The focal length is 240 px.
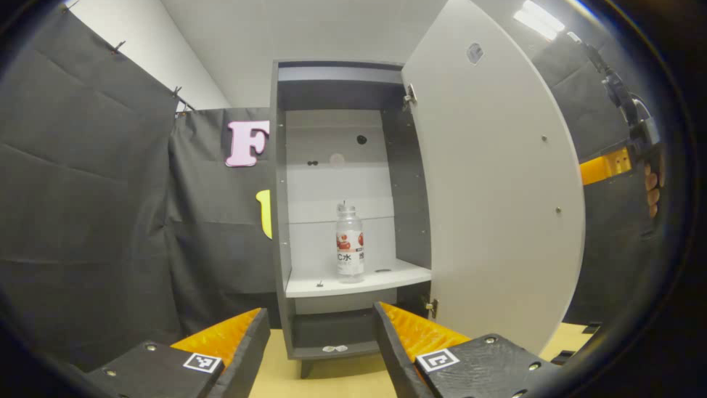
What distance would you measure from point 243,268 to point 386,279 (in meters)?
0.818

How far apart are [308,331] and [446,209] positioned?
0.547 m

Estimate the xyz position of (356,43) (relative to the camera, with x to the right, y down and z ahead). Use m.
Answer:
(0.117, -1.958, 2.077)

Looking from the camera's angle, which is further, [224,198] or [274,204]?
[224,198]

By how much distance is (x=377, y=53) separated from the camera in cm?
226.9

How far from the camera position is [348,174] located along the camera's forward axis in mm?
835

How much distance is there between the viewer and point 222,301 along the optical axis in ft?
3.129

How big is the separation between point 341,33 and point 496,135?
2462 mm

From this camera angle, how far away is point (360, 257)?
55.0cm

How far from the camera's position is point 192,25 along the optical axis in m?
1.248

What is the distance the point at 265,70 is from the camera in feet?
7.720

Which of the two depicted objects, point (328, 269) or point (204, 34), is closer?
point (328, 269)

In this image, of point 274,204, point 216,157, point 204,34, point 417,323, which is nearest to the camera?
point 417,323

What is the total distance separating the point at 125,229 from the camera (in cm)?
63.8

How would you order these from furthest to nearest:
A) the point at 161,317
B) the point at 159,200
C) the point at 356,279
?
the point at 159,200 → the point at 161,317 → the point at 356,279

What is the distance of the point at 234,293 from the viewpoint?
983 mm

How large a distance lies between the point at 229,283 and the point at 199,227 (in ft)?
1.208

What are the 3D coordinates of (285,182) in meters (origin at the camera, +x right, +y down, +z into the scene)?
(-0.220, -0.060, 0.731)

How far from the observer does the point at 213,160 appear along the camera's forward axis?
115.0cm

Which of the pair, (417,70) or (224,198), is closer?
(417,70)

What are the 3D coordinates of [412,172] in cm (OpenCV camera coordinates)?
(17.6, -8.6, 66.7)

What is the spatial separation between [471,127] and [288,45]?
2.551 m

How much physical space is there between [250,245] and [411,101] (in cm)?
103.5
